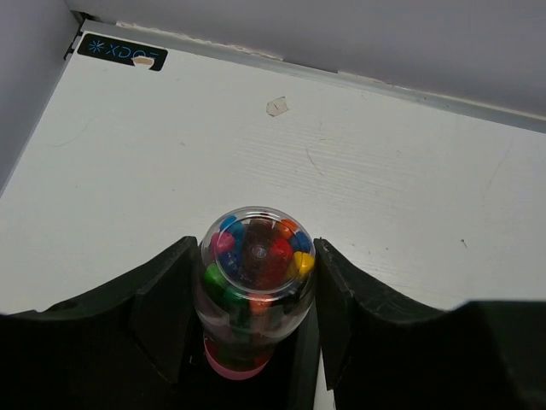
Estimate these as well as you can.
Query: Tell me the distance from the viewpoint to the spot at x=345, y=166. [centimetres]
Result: 39.2 cm.
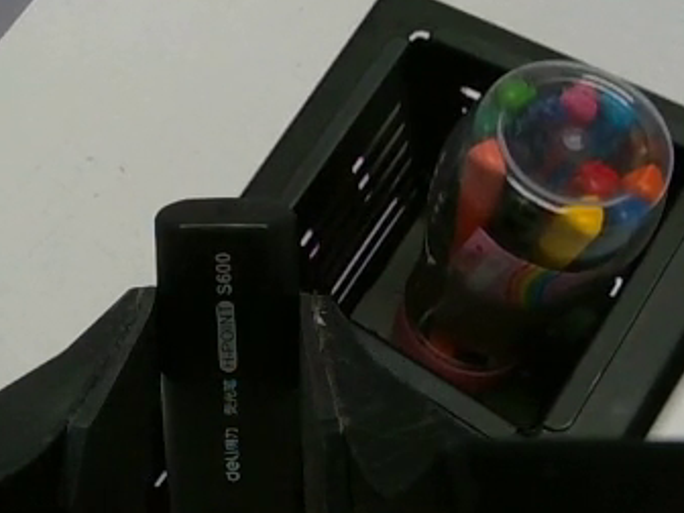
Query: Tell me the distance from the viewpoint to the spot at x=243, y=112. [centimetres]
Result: 36.2 cm.
